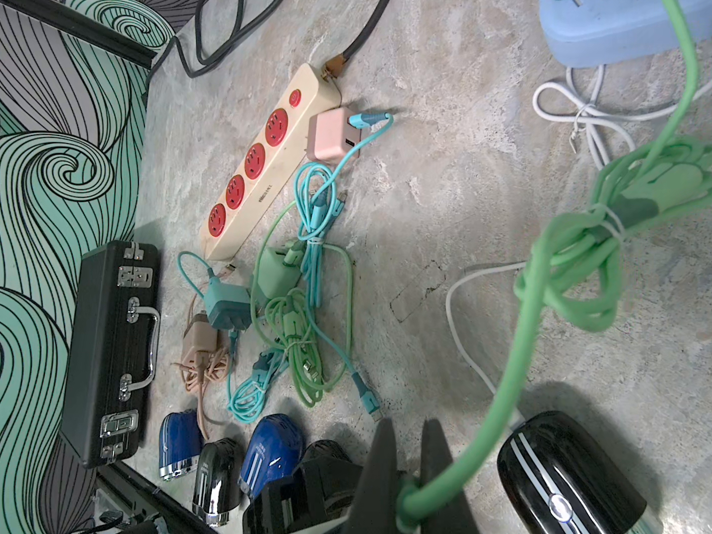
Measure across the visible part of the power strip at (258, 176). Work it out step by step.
True size ≈ 24.2 cm
Opposite edges: (205, 257), (323, 80)
Size in the image = √((323 - 205)² + (257 - 80)²) = 213 px
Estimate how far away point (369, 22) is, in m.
0.325
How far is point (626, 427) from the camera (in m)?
0.181
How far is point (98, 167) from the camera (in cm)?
66.1
